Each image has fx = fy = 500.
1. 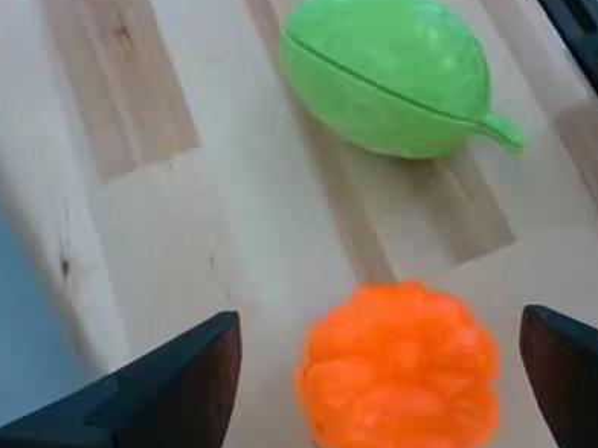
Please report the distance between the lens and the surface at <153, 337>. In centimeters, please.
16.0 cm.
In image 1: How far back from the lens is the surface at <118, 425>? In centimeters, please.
6.1 cm.
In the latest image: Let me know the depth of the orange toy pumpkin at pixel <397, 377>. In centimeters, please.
11.5 cm.
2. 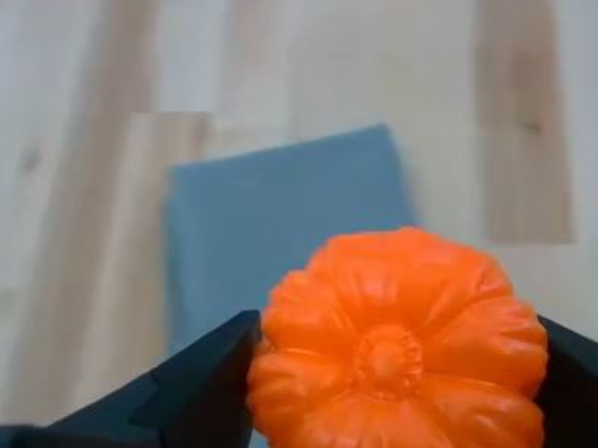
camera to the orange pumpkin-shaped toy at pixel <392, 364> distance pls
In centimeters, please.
7.2 cm.
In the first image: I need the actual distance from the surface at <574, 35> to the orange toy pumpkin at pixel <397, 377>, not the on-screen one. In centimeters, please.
15.1 cm.
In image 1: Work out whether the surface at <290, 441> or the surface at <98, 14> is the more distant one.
The surface at <98, 14>.
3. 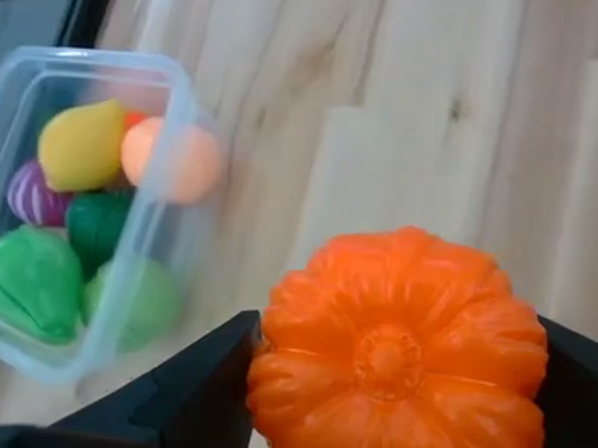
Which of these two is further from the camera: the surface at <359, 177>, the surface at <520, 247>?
The surface at <359, 177>.
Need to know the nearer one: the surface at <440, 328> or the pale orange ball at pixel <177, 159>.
The surface at <440, 328>.
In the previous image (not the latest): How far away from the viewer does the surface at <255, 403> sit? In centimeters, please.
7.7 cm.
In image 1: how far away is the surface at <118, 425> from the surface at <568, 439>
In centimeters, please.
7.5 cm.
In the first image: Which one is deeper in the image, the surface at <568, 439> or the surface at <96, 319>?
The surface at <96, 319>.
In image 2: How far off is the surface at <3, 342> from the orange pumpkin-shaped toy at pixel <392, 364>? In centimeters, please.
24.0 cm.
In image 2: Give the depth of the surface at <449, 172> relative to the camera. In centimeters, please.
23.1 cm.
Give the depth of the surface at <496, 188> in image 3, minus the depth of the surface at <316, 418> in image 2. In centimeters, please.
15.6 cm.
